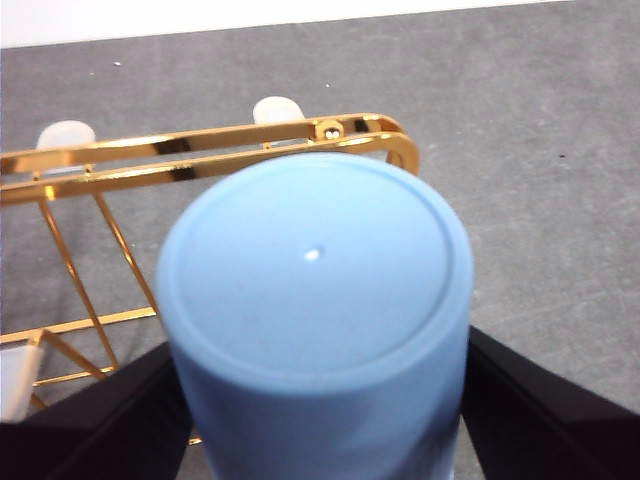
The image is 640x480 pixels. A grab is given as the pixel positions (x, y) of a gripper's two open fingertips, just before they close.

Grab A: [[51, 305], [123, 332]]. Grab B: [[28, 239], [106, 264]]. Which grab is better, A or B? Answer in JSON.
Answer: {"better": "B", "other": "misses"}

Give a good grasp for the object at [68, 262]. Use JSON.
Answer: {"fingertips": [[27, 248], [94, 268]]}

